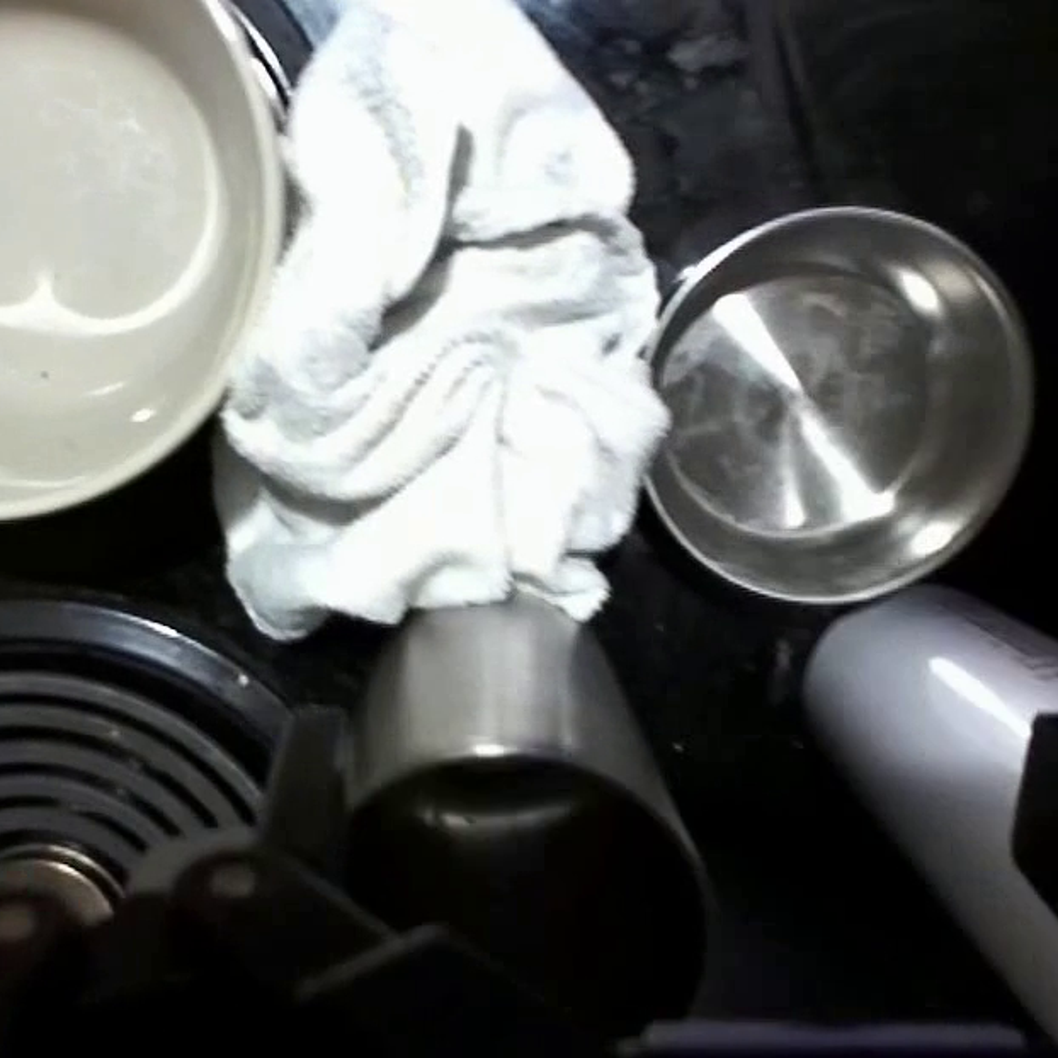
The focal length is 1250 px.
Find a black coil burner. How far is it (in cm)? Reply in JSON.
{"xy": [53, 742], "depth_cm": 40.9}
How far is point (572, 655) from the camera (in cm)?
30.2
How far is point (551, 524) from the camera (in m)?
0.328
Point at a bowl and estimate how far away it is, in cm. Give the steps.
Location: (839, 359)
Edges: (838, 603), (843, 208)
Size in pixels = sqrt((843 - 838)^2 + (603 - 208)^2) = 395 px
True size: about 11.4 cm
Distance = focal length * true size / size in pixels = 1250 * 11.4 / 395 = 36.1 cm
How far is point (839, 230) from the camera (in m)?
0.357
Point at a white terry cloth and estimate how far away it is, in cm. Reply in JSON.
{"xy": [446, 419], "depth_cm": 31.0}
